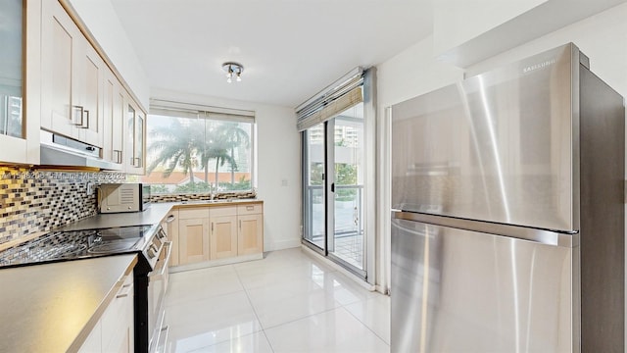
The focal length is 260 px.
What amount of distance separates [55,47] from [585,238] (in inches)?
88.3

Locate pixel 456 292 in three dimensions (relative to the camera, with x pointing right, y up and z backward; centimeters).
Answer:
(59, -48, -108)

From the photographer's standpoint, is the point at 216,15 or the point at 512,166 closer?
the point at 512,166

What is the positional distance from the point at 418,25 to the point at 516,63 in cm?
139

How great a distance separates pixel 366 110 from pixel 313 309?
2.07 m

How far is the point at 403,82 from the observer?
2.49 meters

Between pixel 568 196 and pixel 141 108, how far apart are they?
3599 millimetres

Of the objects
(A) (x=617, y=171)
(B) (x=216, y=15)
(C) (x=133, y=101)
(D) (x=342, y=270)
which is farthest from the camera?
(D) (x=342, y=270)

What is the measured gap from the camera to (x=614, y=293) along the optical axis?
3.44 ft

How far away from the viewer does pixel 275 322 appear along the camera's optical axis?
2199 millimetres

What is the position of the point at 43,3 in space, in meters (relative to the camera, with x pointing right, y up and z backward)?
(-1.13, 0.72, -1.08)

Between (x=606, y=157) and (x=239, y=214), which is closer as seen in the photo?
(x=606, y=157)

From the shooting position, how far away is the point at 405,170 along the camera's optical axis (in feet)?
4.33

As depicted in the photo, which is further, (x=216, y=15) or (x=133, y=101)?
(x=133, y=101)

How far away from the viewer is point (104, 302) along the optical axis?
0.84 metres

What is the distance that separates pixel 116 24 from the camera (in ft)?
6.20

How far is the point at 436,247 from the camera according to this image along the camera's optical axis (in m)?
1.15

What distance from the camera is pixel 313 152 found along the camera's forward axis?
164 inches

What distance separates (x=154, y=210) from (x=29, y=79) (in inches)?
86.3

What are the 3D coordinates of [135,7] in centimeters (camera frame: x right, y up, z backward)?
(-124, 118, -181)

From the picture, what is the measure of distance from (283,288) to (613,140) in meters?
2.73

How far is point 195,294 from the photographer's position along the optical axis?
8.88 feet

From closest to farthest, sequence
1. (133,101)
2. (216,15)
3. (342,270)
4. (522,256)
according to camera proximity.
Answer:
(522,256), (216,15), (133,101), (342,270)
